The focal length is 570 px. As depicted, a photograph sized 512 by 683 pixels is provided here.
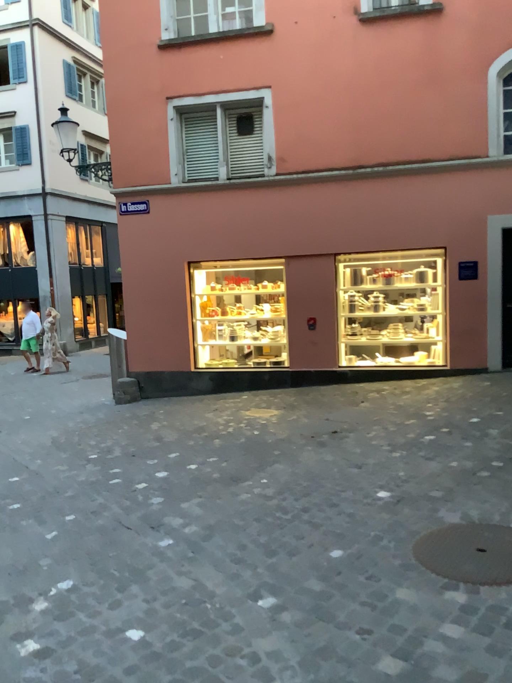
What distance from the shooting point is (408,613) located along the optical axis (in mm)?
2525

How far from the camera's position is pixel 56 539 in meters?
3.79

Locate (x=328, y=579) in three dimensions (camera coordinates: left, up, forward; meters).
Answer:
(-0.37, -1.25, 2.90)

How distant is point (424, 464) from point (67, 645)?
2999 mm

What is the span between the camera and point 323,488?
425 centimetres

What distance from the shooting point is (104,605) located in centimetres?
282

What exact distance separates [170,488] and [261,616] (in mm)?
2190

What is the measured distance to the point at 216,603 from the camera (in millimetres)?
2760

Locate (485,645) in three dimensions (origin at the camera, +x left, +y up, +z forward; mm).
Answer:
(-913, -1234, 2252)

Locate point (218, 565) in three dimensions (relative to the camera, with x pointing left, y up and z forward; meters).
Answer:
(0.20, -1.29, 3.16)

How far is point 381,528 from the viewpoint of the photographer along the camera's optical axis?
11.3 ft

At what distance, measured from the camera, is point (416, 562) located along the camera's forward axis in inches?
118

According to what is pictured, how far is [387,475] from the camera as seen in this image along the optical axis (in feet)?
14.4

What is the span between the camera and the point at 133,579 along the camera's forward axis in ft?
10.1
